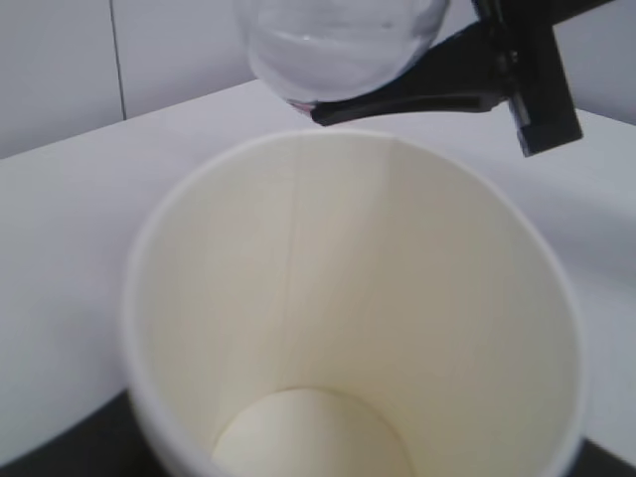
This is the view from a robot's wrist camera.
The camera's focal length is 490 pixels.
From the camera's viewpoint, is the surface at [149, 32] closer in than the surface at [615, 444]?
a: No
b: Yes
a
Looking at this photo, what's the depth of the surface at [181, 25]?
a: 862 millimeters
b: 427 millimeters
b
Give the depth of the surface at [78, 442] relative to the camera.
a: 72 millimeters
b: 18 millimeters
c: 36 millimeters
a
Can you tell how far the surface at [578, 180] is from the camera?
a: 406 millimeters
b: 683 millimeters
a
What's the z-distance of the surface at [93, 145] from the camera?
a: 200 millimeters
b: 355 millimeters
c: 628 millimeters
b
